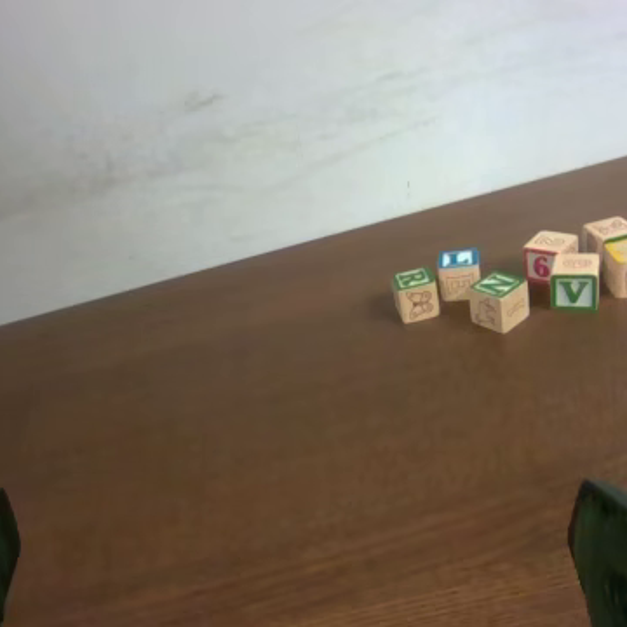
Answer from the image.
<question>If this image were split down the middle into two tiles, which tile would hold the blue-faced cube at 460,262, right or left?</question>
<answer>right</answer>
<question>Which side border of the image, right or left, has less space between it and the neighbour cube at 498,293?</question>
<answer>right</answer>
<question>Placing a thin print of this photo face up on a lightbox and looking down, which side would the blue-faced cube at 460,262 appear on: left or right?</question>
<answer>right</answer>
